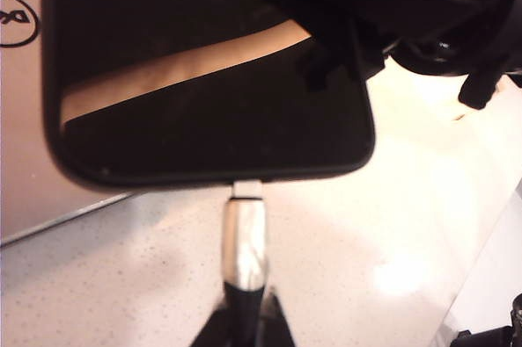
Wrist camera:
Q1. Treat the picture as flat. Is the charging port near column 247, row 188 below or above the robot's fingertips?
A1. above

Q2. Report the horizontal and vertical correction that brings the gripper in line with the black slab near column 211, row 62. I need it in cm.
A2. 0.9 centimetres to the left and 5.0 centimetres up

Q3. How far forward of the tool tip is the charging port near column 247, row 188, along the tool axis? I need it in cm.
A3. 1.0 centimetres

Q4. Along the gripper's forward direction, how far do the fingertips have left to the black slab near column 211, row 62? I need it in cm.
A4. 2.7 centimetres

